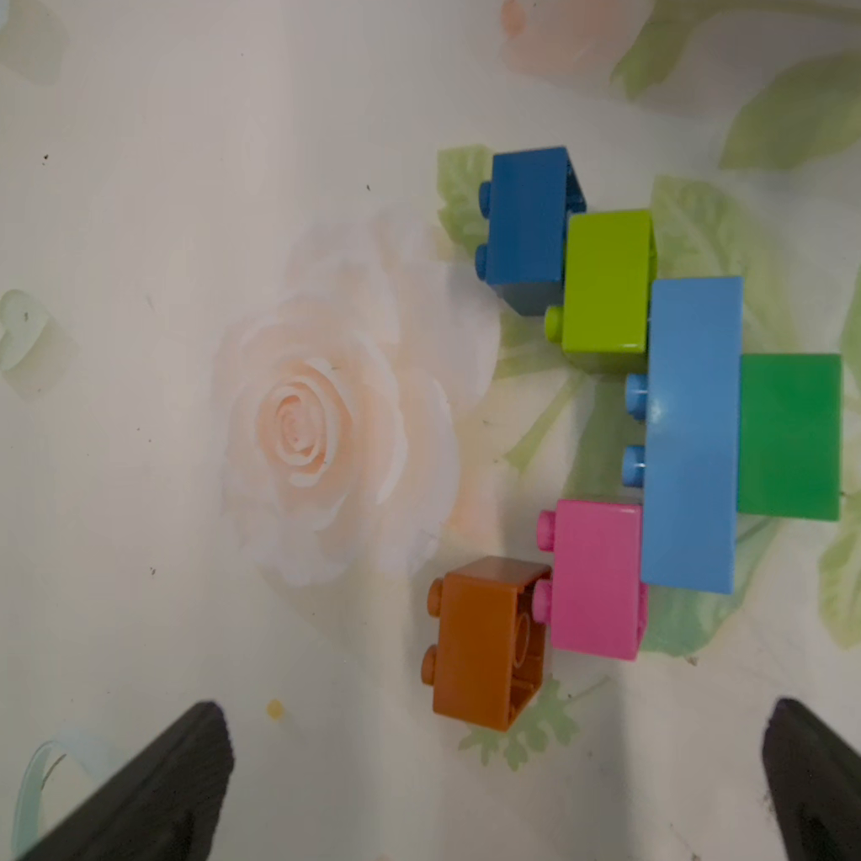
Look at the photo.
Is the pink cube-like brick right of the gripper or left of it?

Right

how far forward must the claw go to be level with the pink cube-like brick

0.04 meters

